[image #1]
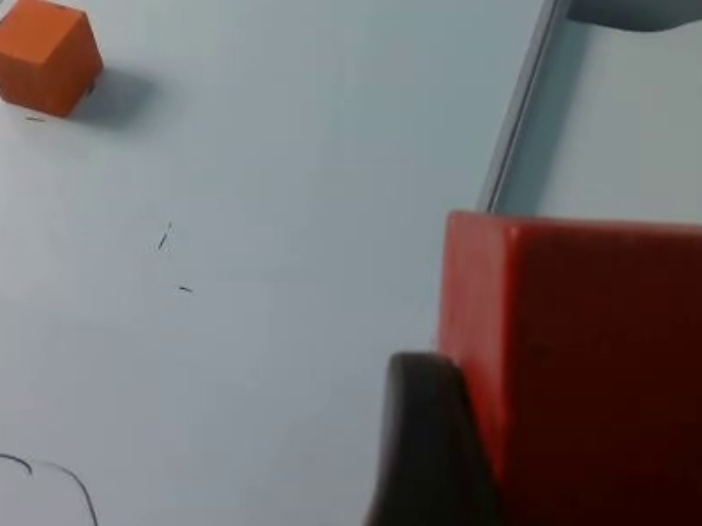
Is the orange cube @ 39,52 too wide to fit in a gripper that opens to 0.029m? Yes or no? yes
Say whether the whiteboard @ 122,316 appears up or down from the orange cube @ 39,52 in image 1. down
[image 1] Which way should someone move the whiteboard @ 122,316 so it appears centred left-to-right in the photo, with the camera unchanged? right
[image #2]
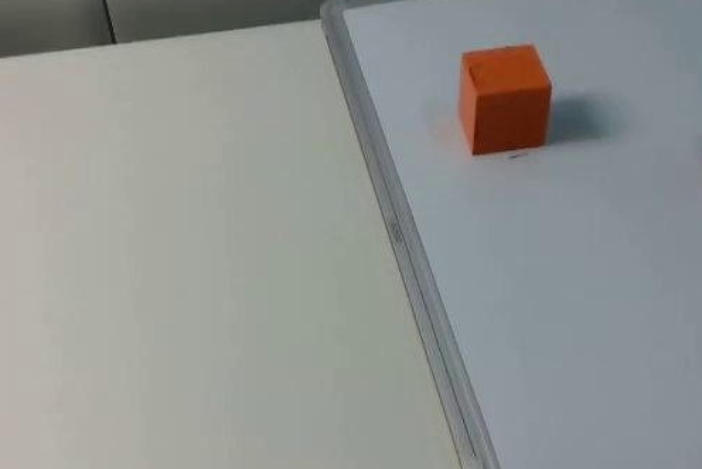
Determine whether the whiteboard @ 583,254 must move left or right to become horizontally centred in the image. left
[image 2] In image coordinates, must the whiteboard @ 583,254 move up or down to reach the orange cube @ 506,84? up
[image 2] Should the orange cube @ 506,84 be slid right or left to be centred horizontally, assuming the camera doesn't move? left
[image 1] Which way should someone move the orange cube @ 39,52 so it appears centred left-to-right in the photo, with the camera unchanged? right
